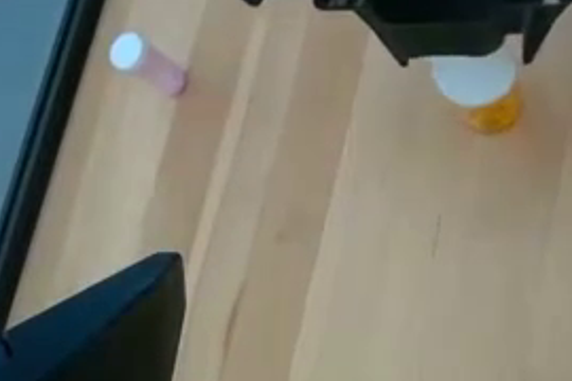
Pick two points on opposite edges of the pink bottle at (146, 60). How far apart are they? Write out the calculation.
Physical size ≈ 6.1 cm
Edge pixels: (111, 43), (185, 80)
Size in the image = √((185 - 111)² + (80 - 43)²) = 83 px
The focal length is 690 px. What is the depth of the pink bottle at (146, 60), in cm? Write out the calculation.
Distance from the camera = focal length × physical size / size in the image = 690 × 6.1 / 83 = 50.7 cm
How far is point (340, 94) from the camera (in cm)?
47.3
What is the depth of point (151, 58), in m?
0.480
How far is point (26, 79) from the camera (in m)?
1.749
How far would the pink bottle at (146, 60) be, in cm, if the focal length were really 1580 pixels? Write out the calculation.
Distance from the camera = focal length × physical size / size in the image = 1580 × 6.1 / 83 = 116.1 cm
